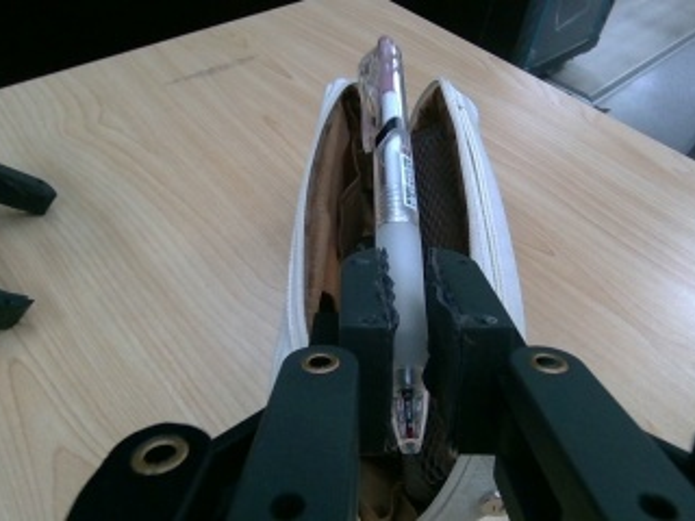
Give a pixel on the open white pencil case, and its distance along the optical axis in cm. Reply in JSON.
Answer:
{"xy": [483, 218], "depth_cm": 16.5}

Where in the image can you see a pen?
(392, 163)

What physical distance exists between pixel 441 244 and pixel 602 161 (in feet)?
0.820

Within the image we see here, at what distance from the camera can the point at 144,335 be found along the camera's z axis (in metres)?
0.259

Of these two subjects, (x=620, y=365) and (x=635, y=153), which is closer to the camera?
(x=620, y=365)

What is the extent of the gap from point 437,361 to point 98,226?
0.285 metres

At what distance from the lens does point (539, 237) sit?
315mm

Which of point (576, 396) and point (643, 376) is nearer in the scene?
point (576, 396)

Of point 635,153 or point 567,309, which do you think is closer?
point 567,309

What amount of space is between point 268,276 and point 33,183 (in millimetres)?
155

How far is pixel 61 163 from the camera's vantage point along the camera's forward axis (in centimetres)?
34.4

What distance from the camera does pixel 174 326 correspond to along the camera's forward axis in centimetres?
26.3

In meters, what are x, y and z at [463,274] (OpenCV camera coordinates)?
(0.023, 0.003, 0.093)

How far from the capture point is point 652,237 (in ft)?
1.046

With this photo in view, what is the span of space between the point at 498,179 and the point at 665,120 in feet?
5.280

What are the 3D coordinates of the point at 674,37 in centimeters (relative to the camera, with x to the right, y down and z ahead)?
(140.4, -95.6, 195.5)

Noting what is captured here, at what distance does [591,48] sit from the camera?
185.0 cm

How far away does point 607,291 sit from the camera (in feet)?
0.944

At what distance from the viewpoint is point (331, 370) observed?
69 mm
